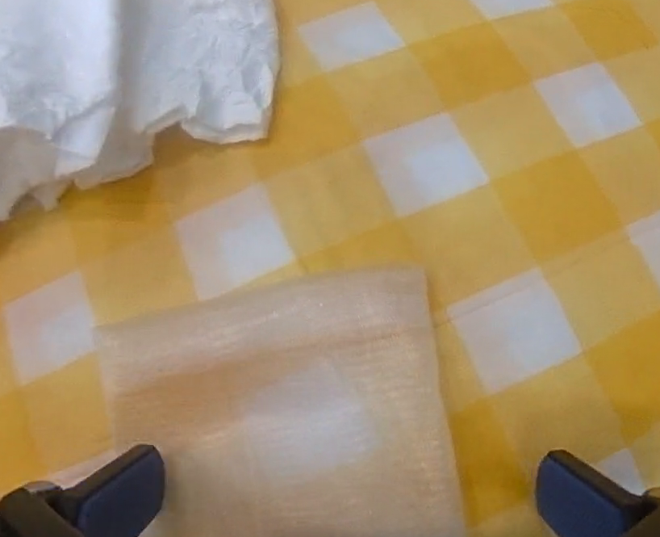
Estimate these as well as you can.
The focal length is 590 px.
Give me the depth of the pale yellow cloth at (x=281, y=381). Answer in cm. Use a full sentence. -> Relative to the camera, the pale yellow cloth at (x=281, y=381) sits at a depth of 16.7 cm.
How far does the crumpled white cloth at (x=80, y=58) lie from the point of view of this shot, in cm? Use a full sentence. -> The crumpled white cloth at (x=80, y=58) has a depth from the camera of 17.0 cm.
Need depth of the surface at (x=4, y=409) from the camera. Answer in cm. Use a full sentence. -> By my estimate, the surface at (x=4, y=409) is 16.9 cm from the camera.
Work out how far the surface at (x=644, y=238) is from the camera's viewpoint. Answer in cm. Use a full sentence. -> Measured from the camera, the surface at (x=644, y=238) is 17.5 cm away.
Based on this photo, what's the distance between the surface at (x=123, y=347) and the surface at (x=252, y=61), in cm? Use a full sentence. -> The direct distance between the surface at (x=123, y=347) and the surface at (x=252, y=61) works out to 10.2 cm.
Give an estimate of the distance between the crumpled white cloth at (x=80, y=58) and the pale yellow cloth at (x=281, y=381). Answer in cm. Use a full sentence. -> The pale yellow cloth at (x=281, y=381) lies at a distance from the crumpled white cloth at (x=80, y=58) of about 11.7 cm.
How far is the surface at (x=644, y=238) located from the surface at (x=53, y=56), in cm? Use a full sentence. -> The surface at (x=644, y=238) and the surface at (x=53, y=56) sit about 19.6 cm from each other.
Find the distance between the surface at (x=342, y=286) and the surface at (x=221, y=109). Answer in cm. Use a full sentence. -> The straight-line distance between the surface at (x=342, y=286) and the surface at (x=221, y=109) is 6.9 cm.
